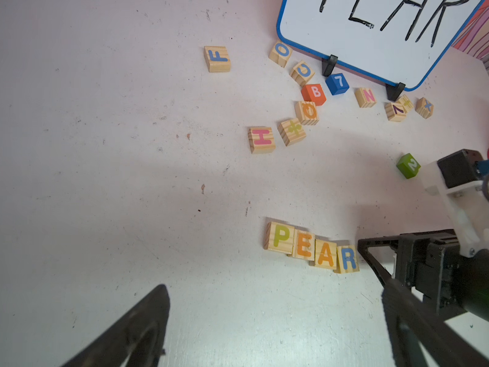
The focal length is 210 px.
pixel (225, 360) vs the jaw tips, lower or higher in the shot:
Lower
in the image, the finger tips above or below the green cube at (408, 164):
Below
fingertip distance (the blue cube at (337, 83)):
34 centimeters
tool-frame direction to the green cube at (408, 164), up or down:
Down
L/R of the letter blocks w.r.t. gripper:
Right
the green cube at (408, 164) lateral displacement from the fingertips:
Right 24 centimeters
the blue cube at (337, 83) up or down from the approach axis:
Up
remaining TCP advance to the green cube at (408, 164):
26 centimeters
